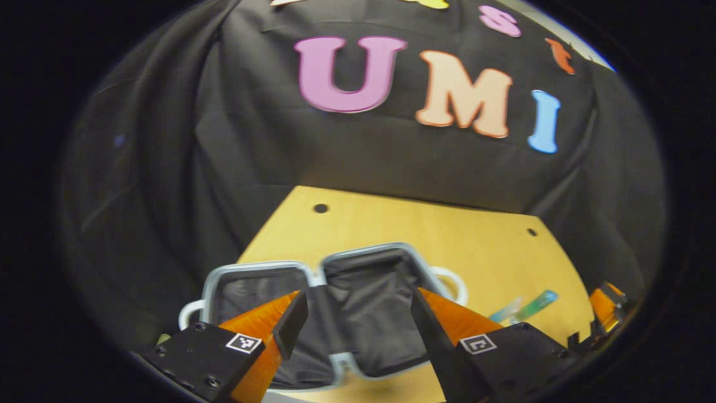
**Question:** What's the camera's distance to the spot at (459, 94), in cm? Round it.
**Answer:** It's roughly 48 centimeters from the lens.

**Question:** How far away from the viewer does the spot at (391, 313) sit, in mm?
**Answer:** I'd estimate 349 millimeters.

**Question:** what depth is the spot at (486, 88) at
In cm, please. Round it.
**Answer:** Roughly 45 centimeters from the viewpoint.

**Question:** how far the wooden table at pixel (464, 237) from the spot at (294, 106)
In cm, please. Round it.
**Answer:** That's roughly 73 centimeters.

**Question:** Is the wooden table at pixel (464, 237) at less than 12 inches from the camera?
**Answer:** Nope.

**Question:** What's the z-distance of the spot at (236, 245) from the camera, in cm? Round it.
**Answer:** The depth is 90 centimeters.

